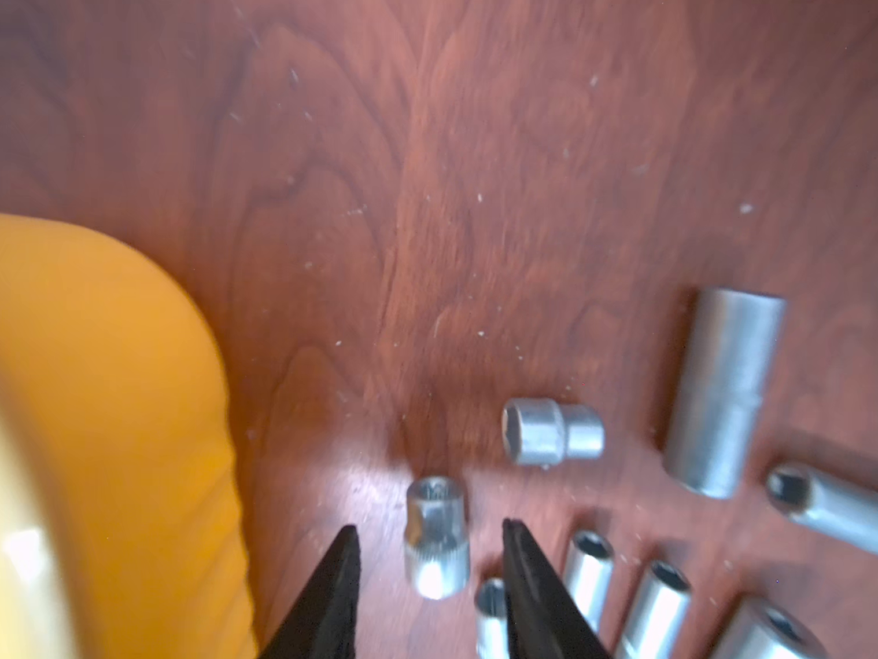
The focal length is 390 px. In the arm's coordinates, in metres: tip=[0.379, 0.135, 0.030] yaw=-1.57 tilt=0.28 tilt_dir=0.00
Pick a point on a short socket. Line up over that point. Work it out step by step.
Short socket: at (436, 545)
Spot straight below the gripper: (442, 536)
Offset right in the image ≈ -0.001 m
Offset up in the image ≈ -0.003 m
Image right, in the arm's axes = (cos(yaw), sin(yaw)) = (cos(-1.57), sin(-1.57)) = (0.001, -1.000)
Image up, in the arm's axes = (-sin(yaw), cos(yaw)) = (1.000, 0.001)
Move = offset right · image right + offset up · image up = -0.001 · (0.001, -1.000) + (-0.003) · (1.000, 0.001) = (-0.003, 0.001) m
New position = tip + move = (0.379, 0.135) + (-0.003, 0.001) = (0.376, 0.136) m
Length of the move = √((-0.003)² + 0.001²) = 0.003 m
Lined up before moving (within 0.02 m)? 0.003 < 0.02, so yes
